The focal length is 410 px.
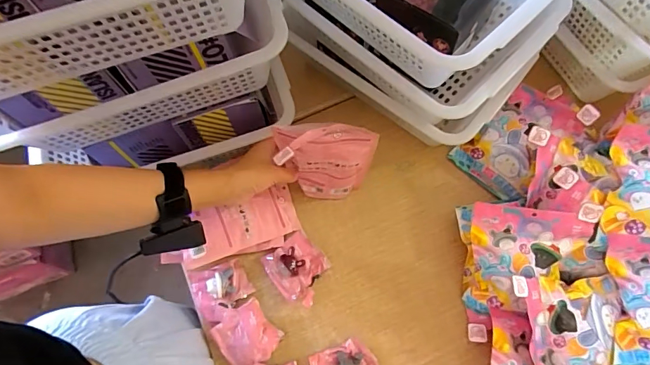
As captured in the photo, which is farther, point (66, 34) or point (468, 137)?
point (468, 137)

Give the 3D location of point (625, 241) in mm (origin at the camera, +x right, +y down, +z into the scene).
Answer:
(355, 69, 482)

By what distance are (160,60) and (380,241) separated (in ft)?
1.21

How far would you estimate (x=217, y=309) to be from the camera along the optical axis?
21.38 inches

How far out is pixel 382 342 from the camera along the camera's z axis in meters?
0.53

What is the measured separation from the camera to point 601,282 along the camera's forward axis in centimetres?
49.9

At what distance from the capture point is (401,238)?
1.929 ft

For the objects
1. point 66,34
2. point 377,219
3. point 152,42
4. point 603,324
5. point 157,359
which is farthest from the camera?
point 377,219

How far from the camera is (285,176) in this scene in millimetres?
529

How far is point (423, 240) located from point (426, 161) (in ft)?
0.41

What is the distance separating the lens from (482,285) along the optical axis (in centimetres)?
51.7

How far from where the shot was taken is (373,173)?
2.036 feet

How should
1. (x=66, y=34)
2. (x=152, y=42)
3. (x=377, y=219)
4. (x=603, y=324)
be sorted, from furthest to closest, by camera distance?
(x=377, y=219), (x=603, y=324), (x=152, y=42), (x=66, y=34)

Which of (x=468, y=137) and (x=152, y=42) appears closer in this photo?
(x=152, y=42)

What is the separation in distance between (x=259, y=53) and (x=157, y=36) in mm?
102

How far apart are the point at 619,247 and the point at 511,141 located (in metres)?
0.18

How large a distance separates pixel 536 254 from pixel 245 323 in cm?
36.1

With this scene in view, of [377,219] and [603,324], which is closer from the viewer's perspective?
[603,324]

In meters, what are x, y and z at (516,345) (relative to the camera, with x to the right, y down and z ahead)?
(0.221, 0.187, 0.476)

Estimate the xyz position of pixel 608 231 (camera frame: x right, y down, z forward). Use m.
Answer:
(0.341, 0.058, 0.491)

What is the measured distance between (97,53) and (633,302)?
24.48 inches

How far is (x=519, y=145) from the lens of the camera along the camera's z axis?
570 mm

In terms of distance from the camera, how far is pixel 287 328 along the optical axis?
1.786ft
